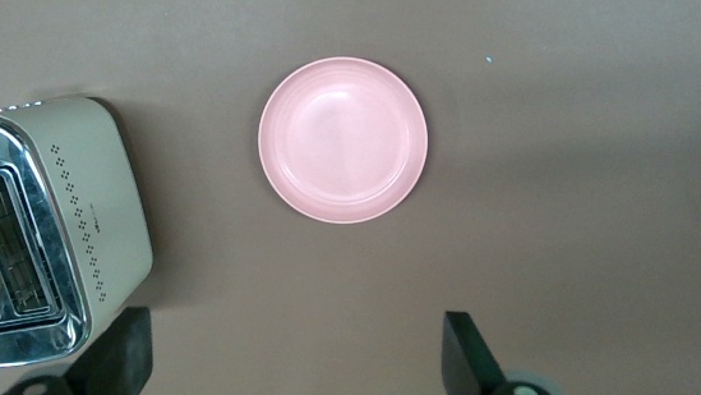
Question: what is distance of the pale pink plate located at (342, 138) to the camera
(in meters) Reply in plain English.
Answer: The camera sees the pale pink plate located at (342, 138) at a depth of 0.602 m.

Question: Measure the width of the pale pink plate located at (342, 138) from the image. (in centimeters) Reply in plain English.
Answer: Edge to edge, the pale pink plate located at (342, 138) spans 20.2 cm.

